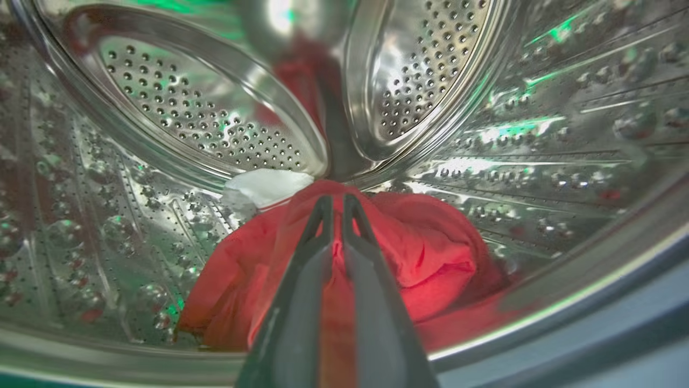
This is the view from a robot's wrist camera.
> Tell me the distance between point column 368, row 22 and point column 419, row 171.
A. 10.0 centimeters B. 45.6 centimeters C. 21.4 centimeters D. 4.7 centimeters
C
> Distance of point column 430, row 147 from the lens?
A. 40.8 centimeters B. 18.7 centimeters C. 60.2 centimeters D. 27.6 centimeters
A
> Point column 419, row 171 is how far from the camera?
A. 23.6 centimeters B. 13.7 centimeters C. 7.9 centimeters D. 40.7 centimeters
D
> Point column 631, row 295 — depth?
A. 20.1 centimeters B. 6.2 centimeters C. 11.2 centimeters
C
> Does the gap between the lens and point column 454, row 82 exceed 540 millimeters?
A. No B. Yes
A
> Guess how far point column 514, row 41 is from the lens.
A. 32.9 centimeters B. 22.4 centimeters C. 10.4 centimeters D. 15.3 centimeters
A
